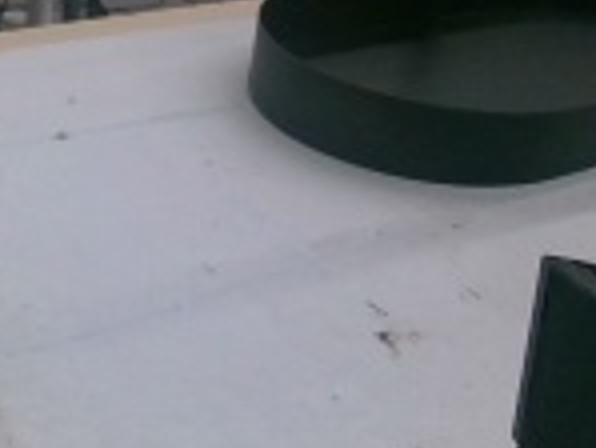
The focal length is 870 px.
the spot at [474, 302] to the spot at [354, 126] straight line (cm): 9.2
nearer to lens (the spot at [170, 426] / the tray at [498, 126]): spot at [170, 426]
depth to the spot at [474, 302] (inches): 10.8
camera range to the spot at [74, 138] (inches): 13.1
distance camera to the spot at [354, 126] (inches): 13.2
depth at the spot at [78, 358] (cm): 22.0
